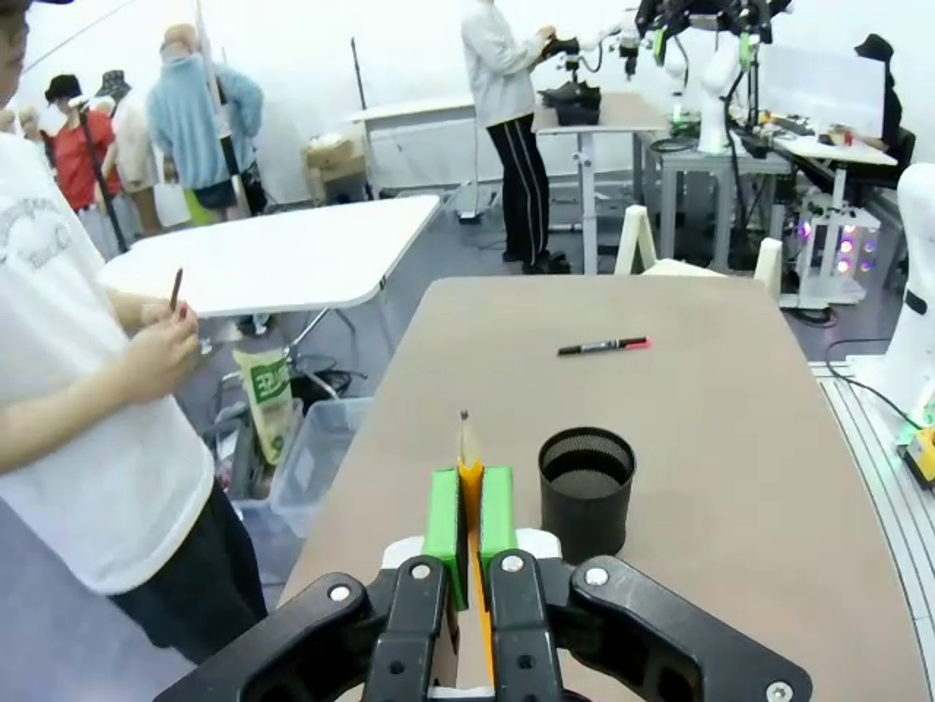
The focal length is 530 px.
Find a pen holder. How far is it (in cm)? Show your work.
Location: (586, 464)
Edges: (541, 495), (628, 495)
Size in the image = 628 - 541 = 87 px
Real size: about 7.3 cm
Distance = focal length * real size / size in the image = 530 * 7.3 / 87 = 44.5 cm
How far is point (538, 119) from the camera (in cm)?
227.0
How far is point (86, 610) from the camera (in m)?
1.415
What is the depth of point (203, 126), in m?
2.225
